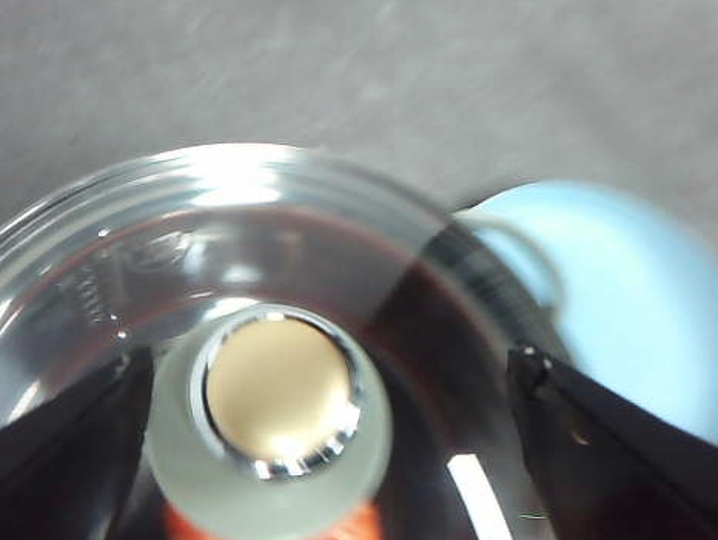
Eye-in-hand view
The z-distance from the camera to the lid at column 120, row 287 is 26.9 centimetres.
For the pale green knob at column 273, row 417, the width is 4.1 centimetres.
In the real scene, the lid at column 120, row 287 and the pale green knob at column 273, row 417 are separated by 11.3 centimetres, point to point.
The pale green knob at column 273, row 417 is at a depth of 18.1 centimetres.
